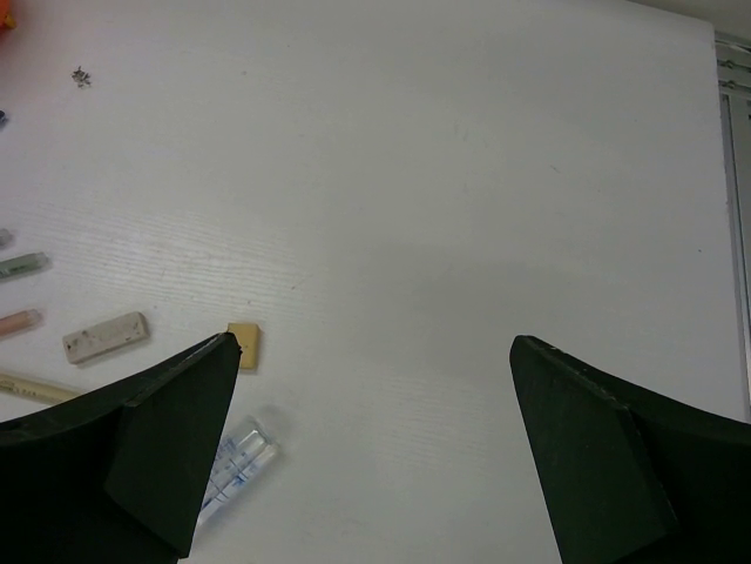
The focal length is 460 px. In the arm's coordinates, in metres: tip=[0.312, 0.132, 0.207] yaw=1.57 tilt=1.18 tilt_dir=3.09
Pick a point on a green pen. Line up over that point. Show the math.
Green pen: pixel (35, 261)
Going straight down, the gripper lands at: (342, 396)
Gap right in the picture ≈ -0.232 m
Gap up in the picture ≈ 0.095 m
Picture right, in the arm's axes = (cos(yaw), sin(yaw)) = (cos(1.57), sin(1.57)) = (0.001, 1.000)
Picture up, in the arm's axes = (-sin(yaw), cos(yaw)) = (-1.000, 0.001)
Move = gap right × picture right + gap up × picture up = -0.232 × (0.001, 1.000) + 0.095 × (-1.000, 0.001) = (-0.095, -0.232) m
Target = tip + move = (0.312, 0.132) + (-0.095, -0.232) = (0.217, -0.100) m
Distance to move = √((-0.095)² + (-0.232)²) = 0.251 m
Lined up before moving (within 0.02 m)? 0.251 ≥ 0.02, so no
